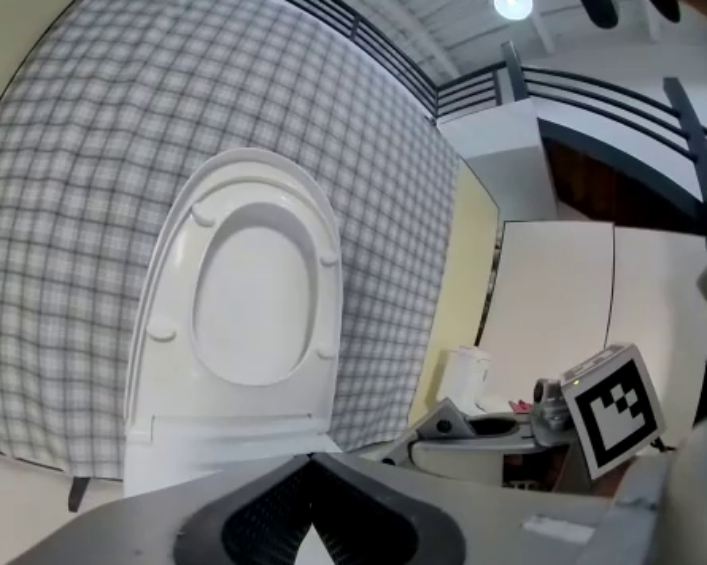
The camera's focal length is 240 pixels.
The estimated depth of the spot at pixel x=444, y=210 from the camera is 51 inches.
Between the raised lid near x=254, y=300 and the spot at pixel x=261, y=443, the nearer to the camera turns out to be the spot at pixel x=261, y=443.
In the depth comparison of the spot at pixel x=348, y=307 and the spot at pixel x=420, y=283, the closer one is the spot at pixel x=348, y=307.
